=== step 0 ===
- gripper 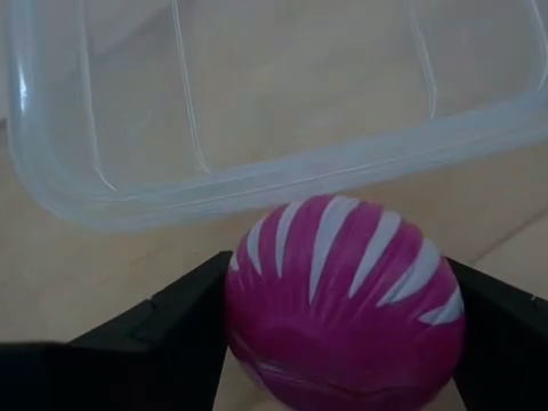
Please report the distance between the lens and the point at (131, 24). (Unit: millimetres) 136 millimetres
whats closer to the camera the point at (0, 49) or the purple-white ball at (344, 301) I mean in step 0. The purple-white ball at (344, 301)
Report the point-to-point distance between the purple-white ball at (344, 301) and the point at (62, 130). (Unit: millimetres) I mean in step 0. 121 millimetres
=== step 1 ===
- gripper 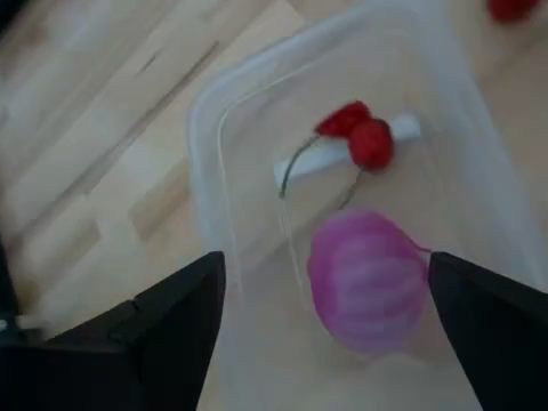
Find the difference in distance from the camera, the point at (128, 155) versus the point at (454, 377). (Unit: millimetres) 121 millimetres
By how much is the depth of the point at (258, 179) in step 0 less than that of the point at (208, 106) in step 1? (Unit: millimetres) 130 millimetres
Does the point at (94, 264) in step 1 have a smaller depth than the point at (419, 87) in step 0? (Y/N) N
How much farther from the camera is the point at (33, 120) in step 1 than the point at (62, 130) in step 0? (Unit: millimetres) 204 millimetres
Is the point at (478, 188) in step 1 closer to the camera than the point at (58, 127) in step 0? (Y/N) N
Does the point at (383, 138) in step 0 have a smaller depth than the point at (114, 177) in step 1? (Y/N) Y
